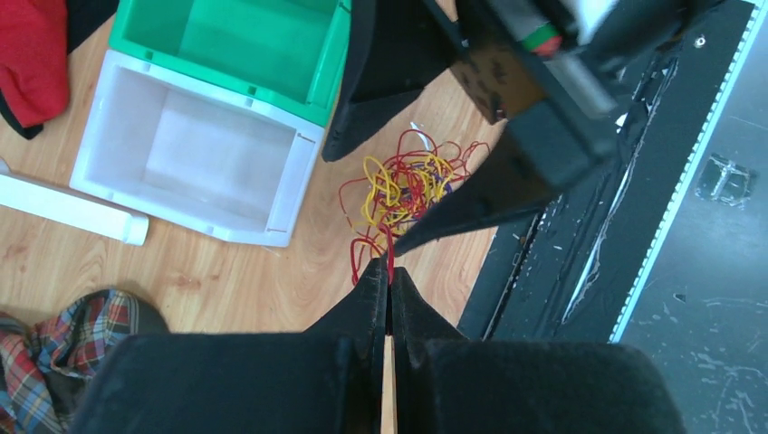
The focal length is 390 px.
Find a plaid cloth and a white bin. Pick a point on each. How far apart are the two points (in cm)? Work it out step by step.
Plaid cloth: pixel (54, 357), depth ≈ 36.4 cm
White bin: pixel (196, 155), depth ≈ 39.9 cm
Difference across the image ≈ 22.8 cm
Depth difference = 39.9 - 36.4 = 3.5 cm
Total distance = √(difference across the image² + depth difference²) = √(22.8² + 3.5²) = 23.1 cm
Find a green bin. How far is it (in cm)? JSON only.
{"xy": [263, 47], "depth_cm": 39.0}
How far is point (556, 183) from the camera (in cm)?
9.5
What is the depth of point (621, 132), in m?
0.399
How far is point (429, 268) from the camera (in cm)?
41.1
